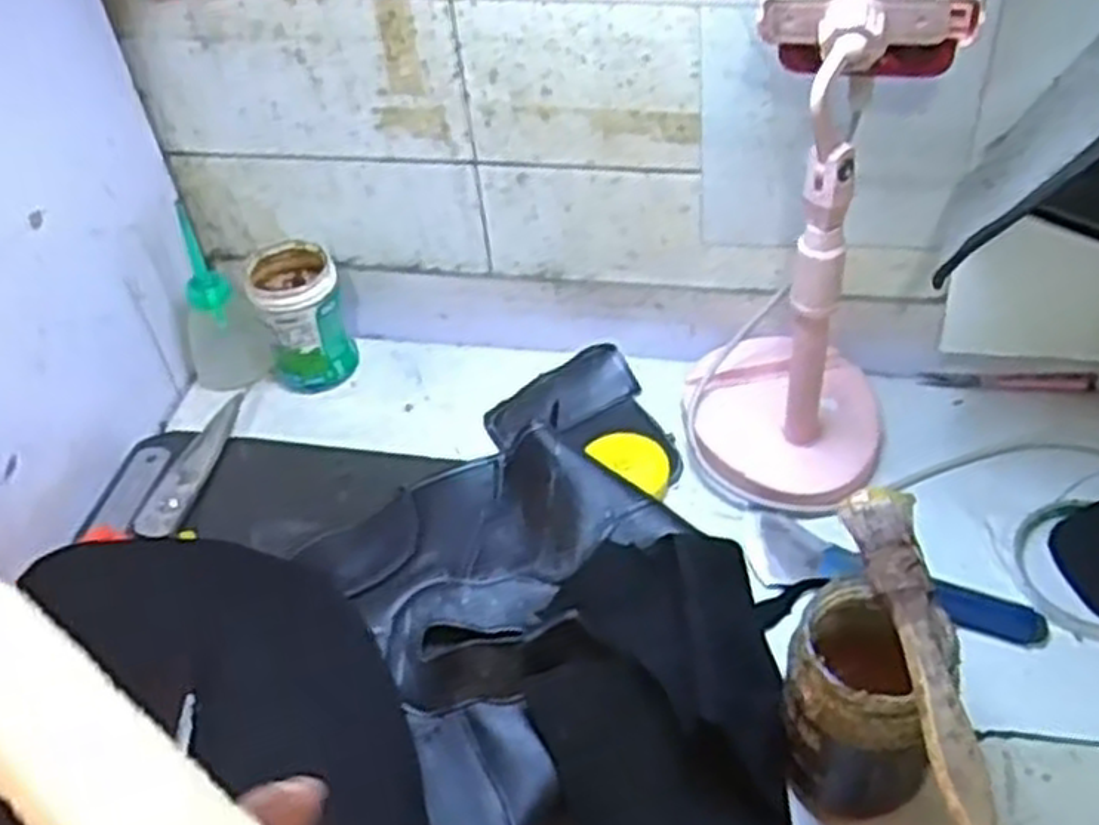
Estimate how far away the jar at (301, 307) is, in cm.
63.6
